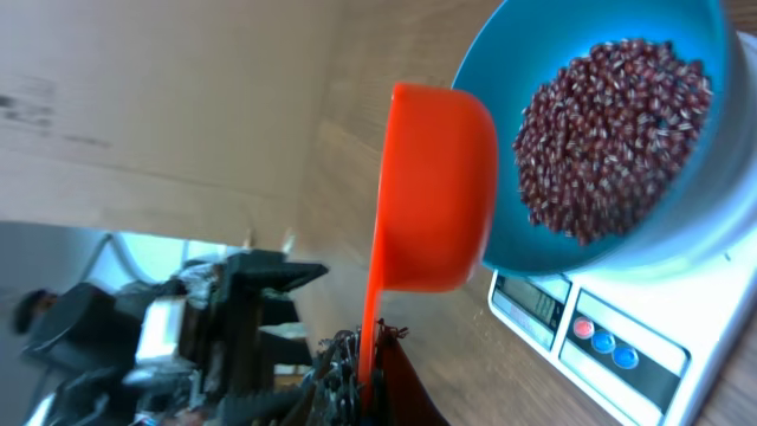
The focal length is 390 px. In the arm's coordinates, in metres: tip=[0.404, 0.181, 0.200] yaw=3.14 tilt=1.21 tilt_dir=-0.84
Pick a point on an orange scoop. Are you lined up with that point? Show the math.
Orange scoop: pixel (438, 187)
Going straight down, the gripper lands at: (720, 352)
Error right in the image ~ 0.020 m, ignoring height (the point only appears left of the landing spot because of the viewpoint)
Error up in the image ~ 0.038 m
Image right, in the arm's axes = (cos(yaw), sin(yaw)) = (cos(3.14), sin(3.14)) = (-1.000, 0.002)
Image up, in the arm's axes = (-sin(yaw), cos(yaw)) = (-0.002, -1.000)
Move = error right * image right + error up * image up = 0.020 * (-1.000, 0.002) + 0.038 * (-0.002, -1.000) = (-0.020, -0.038) m
Goal = tip + move = (0.404, 0.181) + (-0.020, -0.038) = (0.384, 0.143) m
Length of the move = sqrt((-0.020)**2 + (-0.038)**2) = 0.043 m
Lined up (within 0.02 m)? 0.043 >= 0.02, so no
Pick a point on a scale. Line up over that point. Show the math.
Scale: pixel (634, 333)
Going straight down, the gripper lands at: (720, 352)
Error right in the image ~ -0.037 m
Error up in the image ~ 0.009 m
Image right, in the arm's axes = (cos(yaw), sin(yaw)) = (cos(3.14), sin(3.14)) = (-1.000, 0.002)
Image up, in the arm's axes = (-sin(yaw), cos(yaw)) = (-0.002, -1.000)
Move = error right * image right + error up * image up = -0.037 * (-1.000, 0.002) + 0.009 * (-0.002, -1.000) = (0.037, -0.009) m
Goal = tip + move = (0.404, 0.181) + (0.037, -0.009) = (0.441, 0.172) m
Length of the move = sqrt(0.037**2 + (-0.009)**2) = 0.038 m
Lined up already (within 0.02 m)? 0.038 >= 0.02, so no
